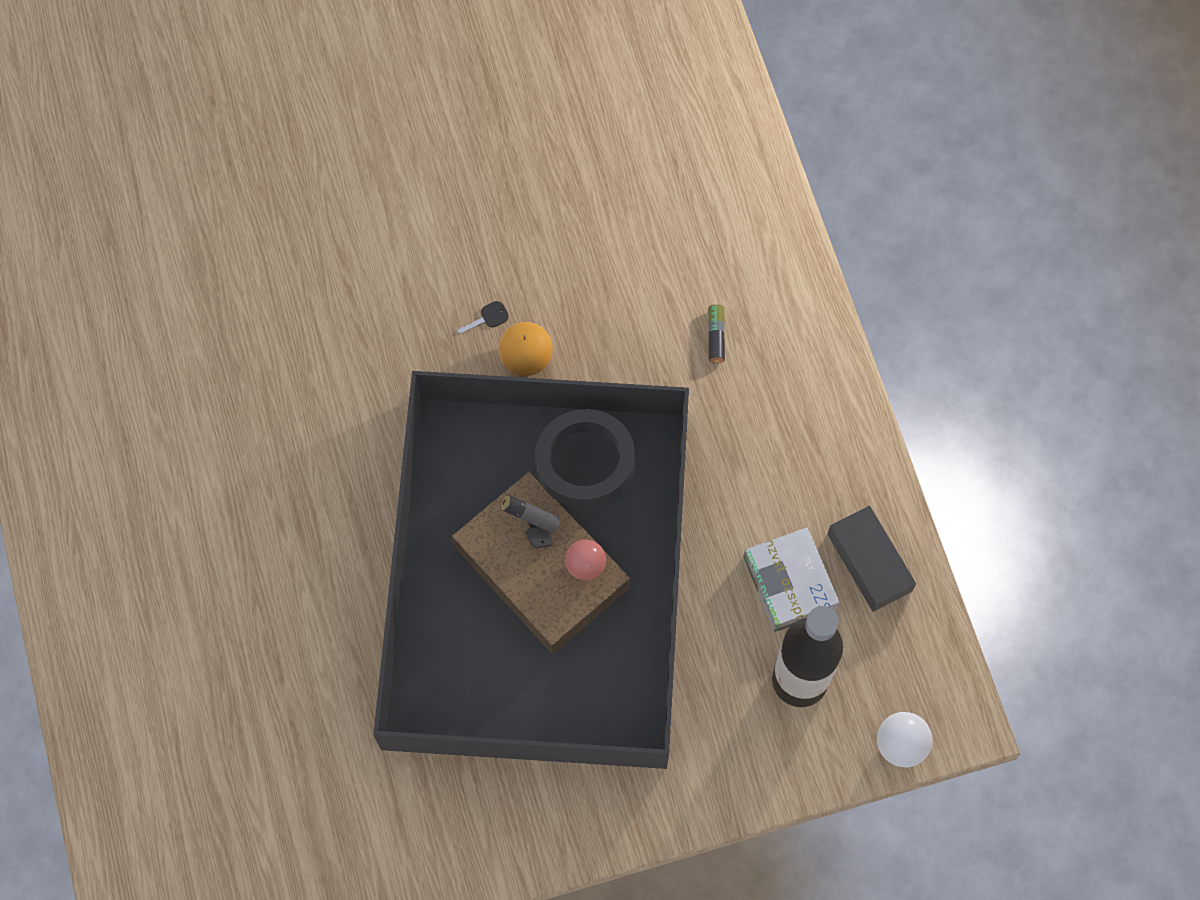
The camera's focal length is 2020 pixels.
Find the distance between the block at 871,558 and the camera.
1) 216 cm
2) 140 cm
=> 1
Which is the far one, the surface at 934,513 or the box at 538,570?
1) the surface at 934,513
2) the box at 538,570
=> 1
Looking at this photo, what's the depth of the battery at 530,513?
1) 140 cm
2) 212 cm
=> 2
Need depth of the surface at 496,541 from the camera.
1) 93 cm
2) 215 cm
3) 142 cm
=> 2
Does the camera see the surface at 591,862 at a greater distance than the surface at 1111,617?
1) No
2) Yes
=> 1
